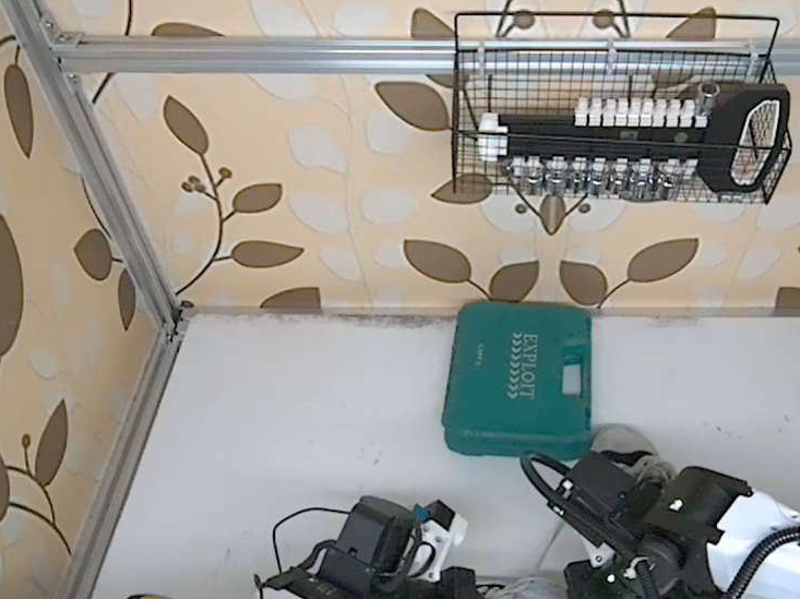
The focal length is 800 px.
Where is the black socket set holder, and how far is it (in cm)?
(733, 136), 84.9 cm
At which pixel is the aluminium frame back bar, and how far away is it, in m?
(83, 52), 0.929 m
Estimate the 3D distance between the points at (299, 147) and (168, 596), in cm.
58.1
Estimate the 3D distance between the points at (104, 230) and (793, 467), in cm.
99.5
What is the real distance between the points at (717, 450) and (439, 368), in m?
0.401
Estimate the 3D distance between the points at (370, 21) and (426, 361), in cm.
45.0
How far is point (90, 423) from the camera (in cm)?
101.8
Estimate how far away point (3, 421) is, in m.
0.869
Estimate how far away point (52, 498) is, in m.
0.977
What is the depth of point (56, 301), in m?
0.984
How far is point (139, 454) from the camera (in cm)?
107.6
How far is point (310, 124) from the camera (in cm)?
101.6
